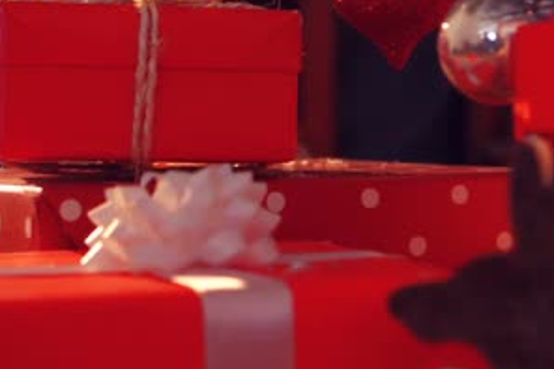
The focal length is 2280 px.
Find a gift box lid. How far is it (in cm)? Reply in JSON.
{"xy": [120, 38], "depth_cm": 121.1}
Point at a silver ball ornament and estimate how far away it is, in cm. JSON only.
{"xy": [487, 40], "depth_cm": 108.3}
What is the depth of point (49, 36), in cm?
120.2
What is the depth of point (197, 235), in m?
1.061
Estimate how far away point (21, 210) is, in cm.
119.3
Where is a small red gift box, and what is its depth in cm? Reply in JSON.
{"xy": [102, 94], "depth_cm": 121.1}
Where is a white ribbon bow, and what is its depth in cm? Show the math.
Location: (182, 223)
Edge pixels: (87, 238), (276, 214)
Size in pixels = √((276 - 87)² + (238 - 214)²) = 191 px
Real size ≈ 8.9 cm
Depth = focal length × real size / size in pixels = 2280 × 8.9 / 191 = 106.2 cm
